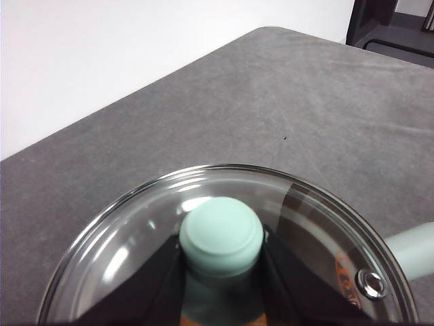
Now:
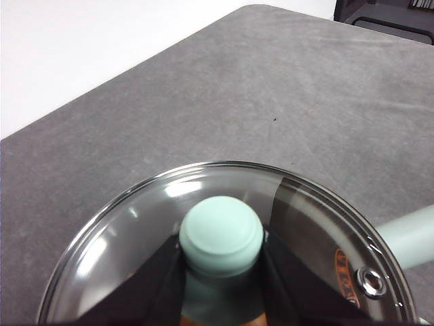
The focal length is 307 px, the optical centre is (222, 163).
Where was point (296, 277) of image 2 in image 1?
on the gripper
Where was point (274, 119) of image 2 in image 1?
[285, 138]
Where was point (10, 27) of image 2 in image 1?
[41, 44]
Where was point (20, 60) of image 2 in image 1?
[48, 74]
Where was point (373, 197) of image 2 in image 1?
[379, 218]
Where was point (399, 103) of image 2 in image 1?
[407, 127]
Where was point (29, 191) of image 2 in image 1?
[50, 198]
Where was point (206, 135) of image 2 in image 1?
[218, 151]
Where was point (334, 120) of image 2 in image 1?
[343, 141]
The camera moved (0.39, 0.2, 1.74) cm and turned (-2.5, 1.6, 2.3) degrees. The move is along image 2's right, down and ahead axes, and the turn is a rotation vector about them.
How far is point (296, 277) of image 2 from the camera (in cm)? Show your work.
Same point in image 1: it moves with the camera, so can't triangulate
Depth ≈ 8.3 cm
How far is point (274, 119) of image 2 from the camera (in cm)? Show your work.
Same point in image 1: (285, 138)
Lens distortion: small
Without the rotation = (285, 138) rotated by (2.5, -1.6, -2.3) degrees = (275, 122)
Parallax in y = 122 − 119 = 3 px, too small to triangulate
Depth ≈ 44.9 cm
